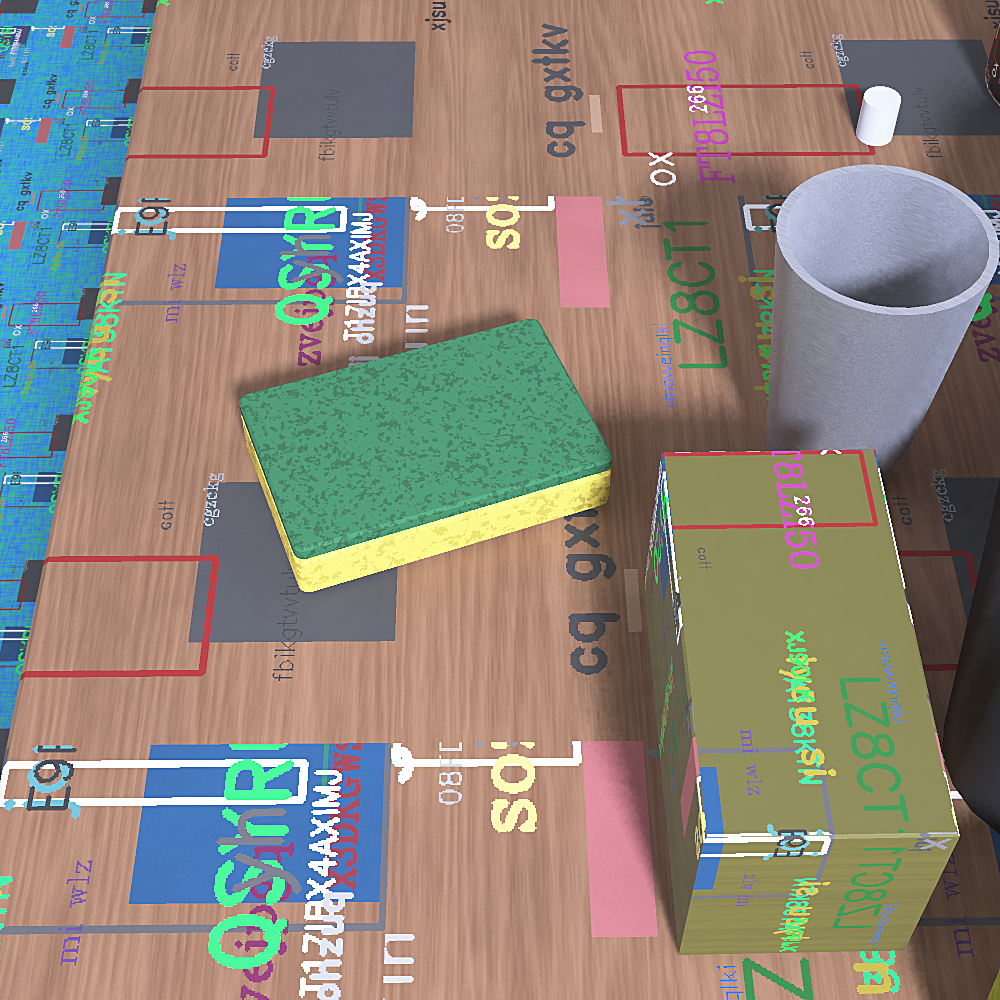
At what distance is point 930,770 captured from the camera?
0.410 metres

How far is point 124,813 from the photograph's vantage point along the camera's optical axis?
479mm

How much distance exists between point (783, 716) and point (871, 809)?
1.28 inches

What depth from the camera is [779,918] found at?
434 mm

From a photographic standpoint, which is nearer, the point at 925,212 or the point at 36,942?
the point at 36,942

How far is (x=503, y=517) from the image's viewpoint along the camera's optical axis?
0.534 m

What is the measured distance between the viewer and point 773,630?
0.436 m

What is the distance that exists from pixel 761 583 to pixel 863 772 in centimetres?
6.2

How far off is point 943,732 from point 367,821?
177 mm

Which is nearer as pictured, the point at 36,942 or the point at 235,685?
the point at 36,942

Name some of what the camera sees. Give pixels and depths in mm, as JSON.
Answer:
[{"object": "sponge", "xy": [423, 453], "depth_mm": 534}, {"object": "cup", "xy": [858, 347], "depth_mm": 486}]

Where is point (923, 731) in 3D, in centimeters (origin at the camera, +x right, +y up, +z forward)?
(10.8, -5.9, 41.7)

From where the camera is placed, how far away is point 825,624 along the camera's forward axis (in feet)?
1.434

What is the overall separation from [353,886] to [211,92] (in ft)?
1.218

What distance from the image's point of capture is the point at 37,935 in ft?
1.494

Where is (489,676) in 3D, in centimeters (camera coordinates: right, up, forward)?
(-0.3, -5.5, 50.9)

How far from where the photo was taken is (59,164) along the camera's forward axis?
179.1 cm
